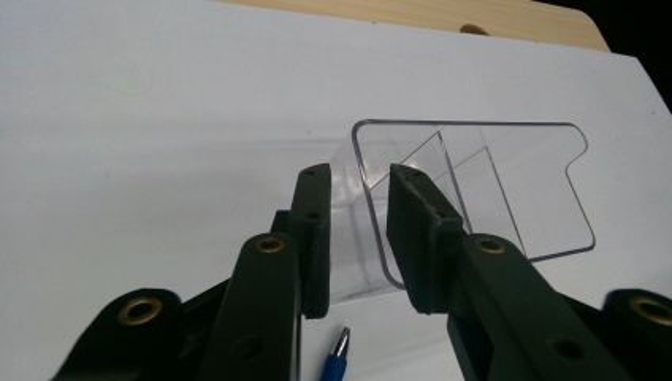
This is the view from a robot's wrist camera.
What's the range from the camera to the spot at x=271, y=246? Give it in cm.
Answer:
7.4 centimeters
Along the viewing direction, how far away is the spot at x=200, y=272? Give it in cm.
Answer:
18.5 centimeters
Let me know the depth of the spot at x=53, y=323. Give it in cm.
Answer:
15.6 centimeters
